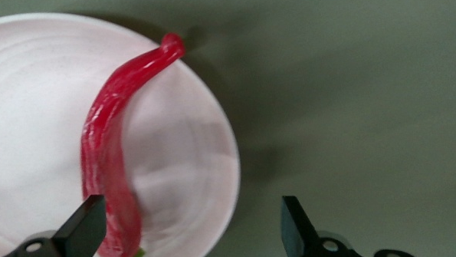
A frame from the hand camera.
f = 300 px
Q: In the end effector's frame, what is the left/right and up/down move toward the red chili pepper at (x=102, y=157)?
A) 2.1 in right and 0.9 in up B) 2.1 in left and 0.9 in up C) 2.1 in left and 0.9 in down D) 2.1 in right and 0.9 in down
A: B)
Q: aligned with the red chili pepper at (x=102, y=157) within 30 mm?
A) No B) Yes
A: A)
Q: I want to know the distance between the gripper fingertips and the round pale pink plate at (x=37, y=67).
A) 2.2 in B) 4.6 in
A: B)
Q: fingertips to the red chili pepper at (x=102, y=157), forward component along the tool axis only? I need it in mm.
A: 10 mm
